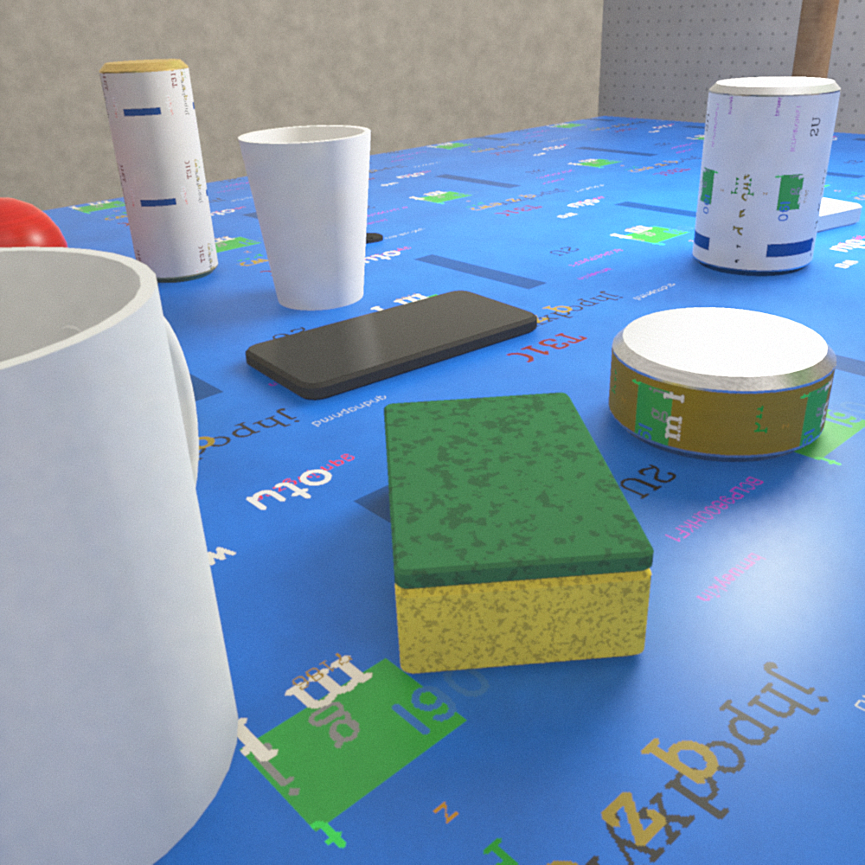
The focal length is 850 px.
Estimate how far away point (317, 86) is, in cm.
354.9
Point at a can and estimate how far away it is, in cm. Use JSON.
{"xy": [764, 173], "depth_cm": 49.8}
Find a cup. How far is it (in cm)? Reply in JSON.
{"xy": [311, 210], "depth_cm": 46.7}
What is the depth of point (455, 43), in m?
3.686
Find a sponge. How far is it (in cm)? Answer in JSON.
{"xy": [509, 536], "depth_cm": 21.8}
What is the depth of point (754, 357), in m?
0.318
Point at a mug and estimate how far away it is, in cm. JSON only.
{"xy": [101, 571], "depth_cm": 14.7}
